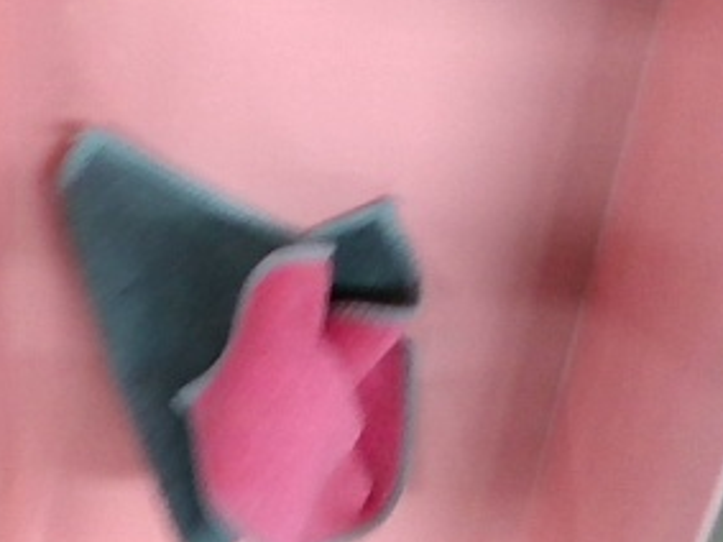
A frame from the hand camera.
[request] What depth would a depth sensor at the camera report for the cloth located at (254,377), in centimetres? Roughly is fine.
[reply] ~32 cm
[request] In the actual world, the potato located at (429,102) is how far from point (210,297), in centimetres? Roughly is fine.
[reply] The camera can't see the potato from here.
